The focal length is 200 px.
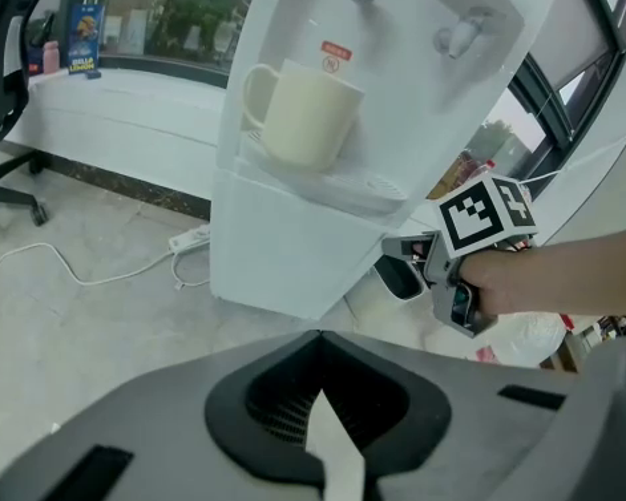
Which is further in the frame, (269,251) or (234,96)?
(269,251)

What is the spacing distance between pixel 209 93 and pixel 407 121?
0.63 metres

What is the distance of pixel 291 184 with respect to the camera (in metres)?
0.25

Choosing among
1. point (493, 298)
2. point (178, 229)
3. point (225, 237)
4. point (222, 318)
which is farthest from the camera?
point (178, 229)

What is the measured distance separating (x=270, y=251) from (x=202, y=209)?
1.423 ft

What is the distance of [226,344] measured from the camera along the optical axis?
1.541 feet

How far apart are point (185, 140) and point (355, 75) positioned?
508 millimetres

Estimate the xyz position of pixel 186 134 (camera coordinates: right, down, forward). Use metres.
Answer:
(-0.354, -0.314, 0.454)

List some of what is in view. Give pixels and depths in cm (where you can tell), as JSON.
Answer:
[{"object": "window", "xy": [164, 21]}, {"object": "white ledge", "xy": [149, 93]}, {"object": "power strip", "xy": [192, 239], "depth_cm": 57.5}, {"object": "cup", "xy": [295, 113], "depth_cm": 15.5}, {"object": "water dispenser", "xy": [334, 133]}, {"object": "loose cable", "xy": [65, 265]}]

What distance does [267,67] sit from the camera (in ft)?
0.46

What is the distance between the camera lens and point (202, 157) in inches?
19.89

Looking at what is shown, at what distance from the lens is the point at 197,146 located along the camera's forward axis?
482mm

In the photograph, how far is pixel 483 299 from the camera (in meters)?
0.17

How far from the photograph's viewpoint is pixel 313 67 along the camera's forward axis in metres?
0.18

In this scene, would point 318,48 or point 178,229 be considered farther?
point 178,229

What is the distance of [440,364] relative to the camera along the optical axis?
68mm

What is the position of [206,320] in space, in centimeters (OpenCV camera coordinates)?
(-27.8, 18.8, 48.6)

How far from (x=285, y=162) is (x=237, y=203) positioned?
132mm
